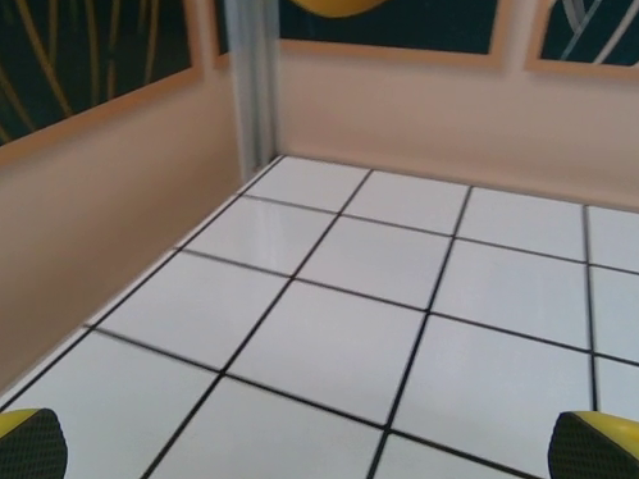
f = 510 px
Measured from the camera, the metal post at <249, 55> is 52.6 centimetres away.
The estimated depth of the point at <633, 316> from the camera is 33.8 centimetres.
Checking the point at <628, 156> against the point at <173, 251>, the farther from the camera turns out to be the point at <628, 156>.
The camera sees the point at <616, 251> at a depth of 40.1 centimetres.
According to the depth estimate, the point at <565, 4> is 43.1 centimetres from the camera.
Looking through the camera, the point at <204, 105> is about 49.0 centimetres away.
